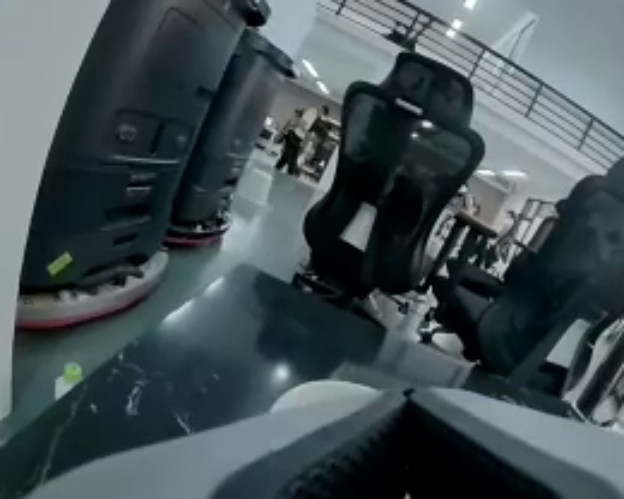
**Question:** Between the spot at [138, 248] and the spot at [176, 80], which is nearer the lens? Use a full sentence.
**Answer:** Of the spot at [176, 80] and the spot at [138, 248], the lower depth value goes to the spot at [176, 80].

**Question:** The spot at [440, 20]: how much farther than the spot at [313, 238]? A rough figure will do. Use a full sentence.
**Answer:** The offset in depth of the spot at [440, 20] relative to the spot at [313, 238] is 3.9 m.

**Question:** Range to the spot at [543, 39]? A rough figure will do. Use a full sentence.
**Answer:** The spot at [543, 39] appears at a camera distance of 4.7 m.

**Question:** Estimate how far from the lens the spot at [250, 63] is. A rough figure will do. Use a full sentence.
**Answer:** As far as I can tell, the spot at [250, 63] is 1.5 m from the camera.

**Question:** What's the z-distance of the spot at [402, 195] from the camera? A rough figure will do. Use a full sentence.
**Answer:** The spot at [402, 195] has a depth from the camera of 1.2 m.

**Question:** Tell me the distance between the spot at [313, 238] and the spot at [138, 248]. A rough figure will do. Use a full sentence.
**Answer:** The distance of the spot at [313, 238] from the spot at [138, 248] is about 0.6 m.

